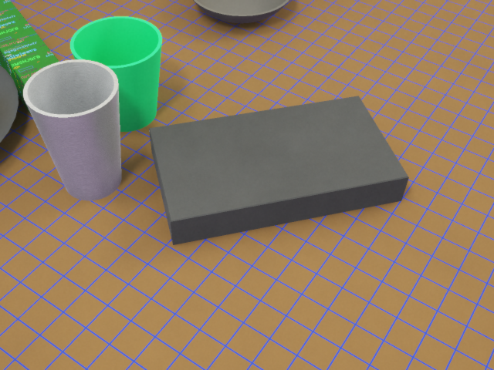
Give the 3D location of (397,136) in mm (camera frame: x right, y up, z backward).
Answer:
(141, 46, -565)

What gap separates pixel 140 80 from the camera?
0.515 m

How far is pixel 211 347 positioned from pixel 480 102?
374 mm

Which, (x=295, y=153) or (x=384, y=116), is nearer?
(x=295, y=153)

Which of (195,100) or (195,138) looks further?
(195,100)

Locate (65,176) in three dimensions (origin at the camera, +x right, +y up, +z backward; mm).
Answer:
(-144, 7, -480)

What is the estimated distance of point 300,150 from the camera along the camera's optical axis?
50.5 cm

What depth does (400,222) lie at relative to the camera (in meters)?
0.494

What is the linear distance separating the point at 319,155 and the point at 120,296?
0.197m

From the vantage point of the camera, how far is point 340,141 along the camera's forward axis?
514mm

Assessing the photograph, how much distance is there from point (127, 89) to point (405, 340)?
11.86 inches

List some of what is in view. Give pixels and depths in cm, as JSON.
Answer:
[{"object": "box", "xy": [272, 168], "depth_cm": 49.0}]

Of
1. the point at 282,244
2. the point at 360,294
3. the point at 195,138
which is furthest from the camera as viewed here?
the point at 195,138

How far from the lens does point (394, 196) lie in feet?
1.644

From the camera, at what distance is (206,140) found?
51.0 cm

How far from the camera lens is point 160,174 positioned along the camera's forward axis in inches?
18.98

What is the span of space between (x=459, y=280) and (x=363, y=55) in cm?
29.2

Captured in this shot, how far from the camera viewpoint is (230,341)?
417 mm
